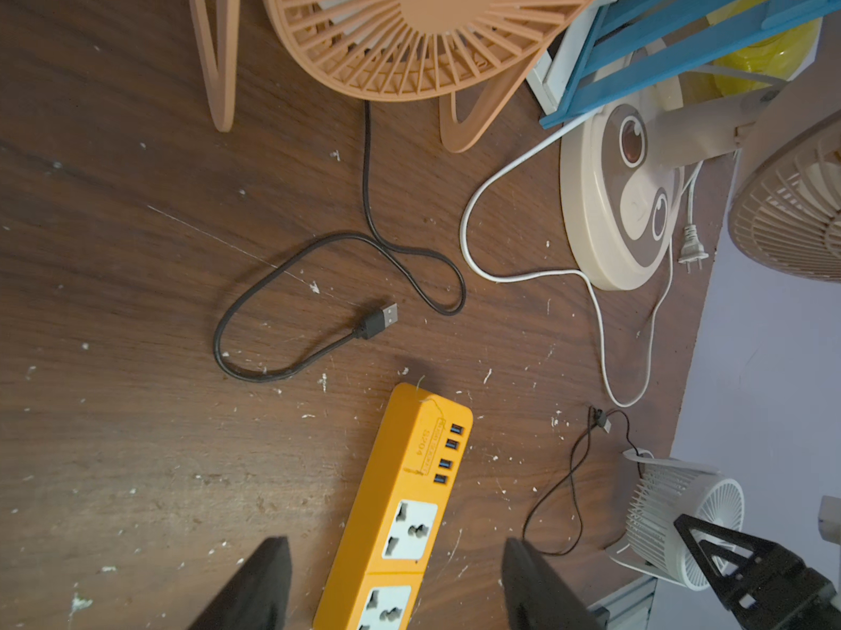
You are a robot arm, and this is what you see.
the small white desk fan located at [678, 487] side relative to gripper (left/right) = right
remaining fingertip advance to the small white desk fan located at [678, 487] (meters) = 0.209
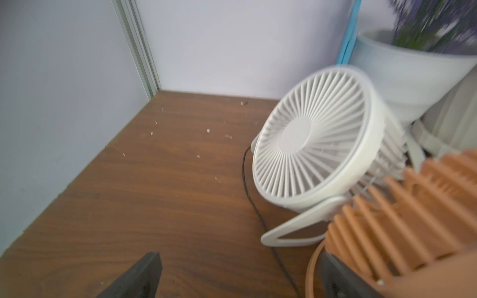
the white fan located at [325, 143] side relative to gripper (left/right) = right
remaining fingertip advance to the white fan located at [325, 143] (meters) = 0.069
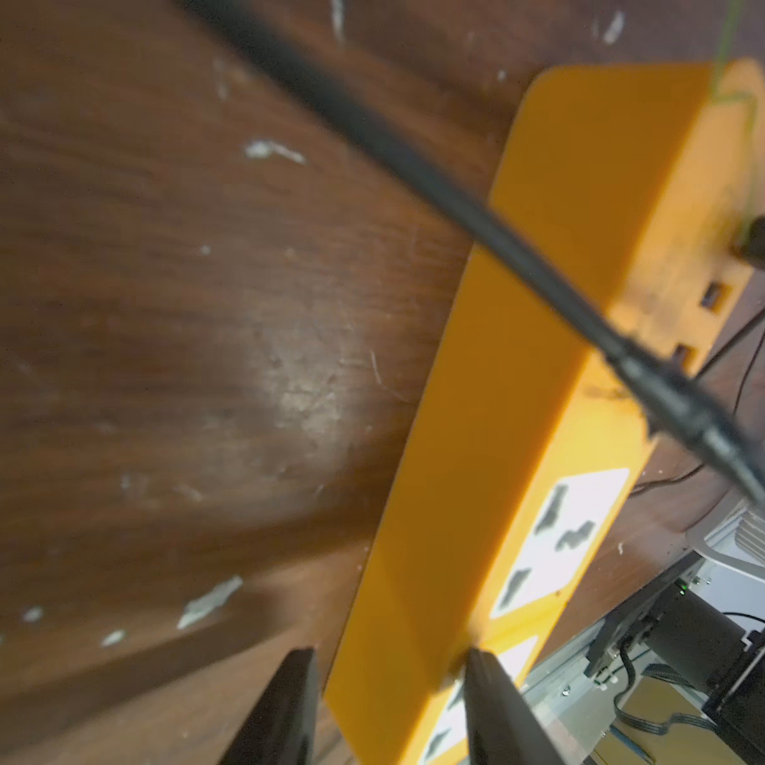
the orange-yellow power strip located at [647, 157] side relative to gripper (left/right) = right
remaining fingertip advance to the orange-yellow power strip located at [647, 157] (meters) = 0.011
